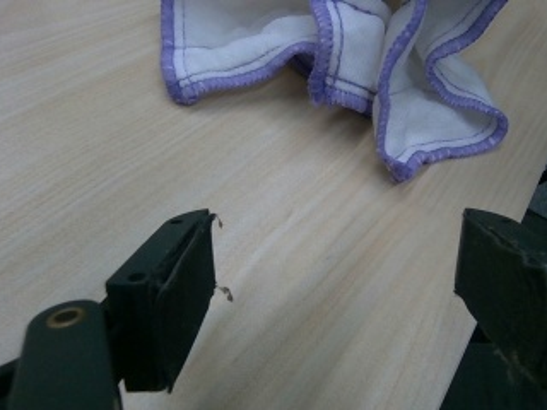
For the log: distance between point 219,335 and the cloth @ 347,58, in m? Around 0.122 m.
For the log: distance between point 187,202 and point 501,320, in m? Around 0.112 m.
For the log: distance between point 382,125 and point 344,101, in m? Around 0.020 m.
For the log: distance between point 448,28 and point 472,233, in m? Around 0.123 m.
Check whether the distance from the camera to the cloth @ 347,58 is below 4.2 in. No.
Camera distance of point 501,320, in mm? Around 73 mm.
